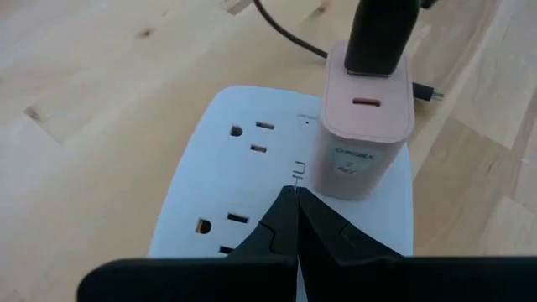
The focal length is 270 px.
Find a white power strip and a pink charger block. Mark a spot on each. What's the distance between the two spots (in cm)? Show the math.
White power strip: pixel (247, 156), depth: about 11.4 cm
Pink charger block: pixel (366, 117), depth: about 7.5 cm
Offset in the image plane: about 3.8 cm
Depth offset = 11.4 - 7.5 = 3.9 cm
Distance = sqrt(offset in the image plane^2 + depth offset^2) = sqrt(3.8^2 + 3.9^2) = 5.4 cm
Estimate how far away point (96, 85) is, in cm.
17.4
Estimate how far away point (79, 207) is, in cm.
14.1
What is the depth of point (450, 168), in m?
0.161
